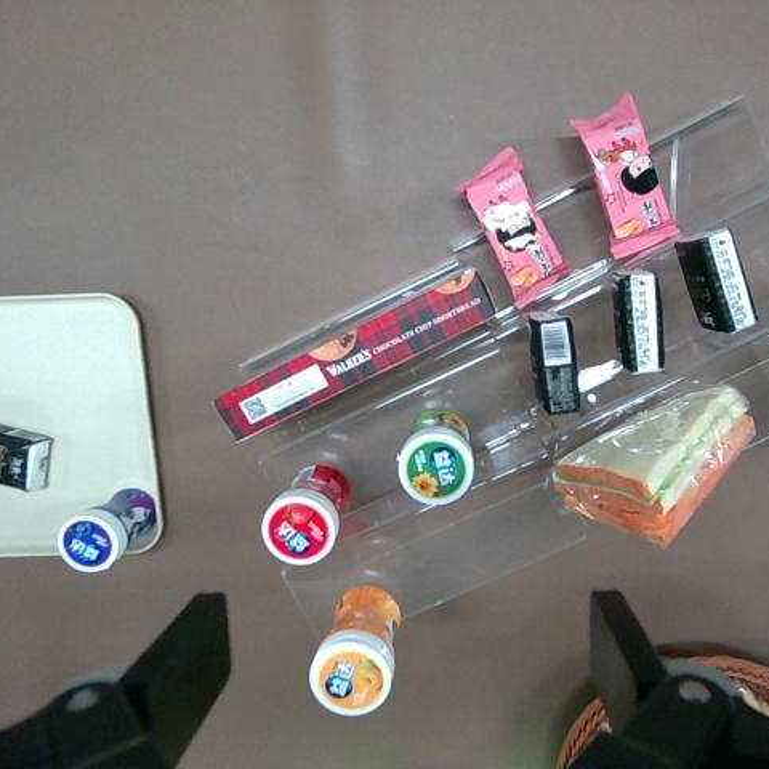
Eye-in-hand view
Q1. Looking at this shot, are the fingertips on the right side of the shiny pink packet at (x=499, y=196)?
A1. No.

Q2. robot gripper, reach the shiny pink packet at (x=499, y=196): which vertical image direction?
A2. Up.

Q3. Is 200 millimeters forward too short, in the sense that the gripper's fingertips would stop short of the shiny pink packet at (x=499, y=196)?
A3. Yes.

